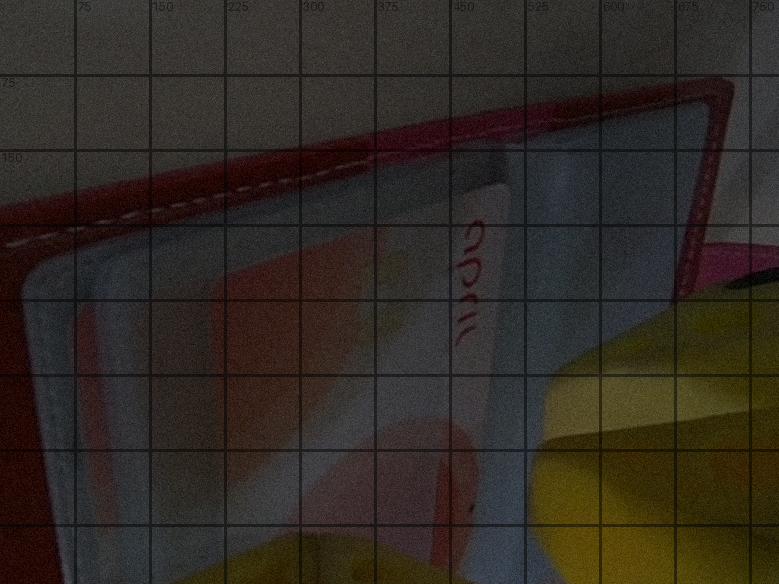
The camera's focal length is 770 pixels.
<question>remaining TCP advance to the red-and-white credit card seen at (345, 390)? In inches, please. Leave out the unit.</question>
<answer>0.6</answer>
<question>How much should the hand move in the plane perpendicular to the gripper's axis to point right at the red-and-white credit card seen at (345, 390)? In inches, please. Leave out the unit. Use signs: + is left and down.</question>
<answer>[-0.1, -0.7]</answer>
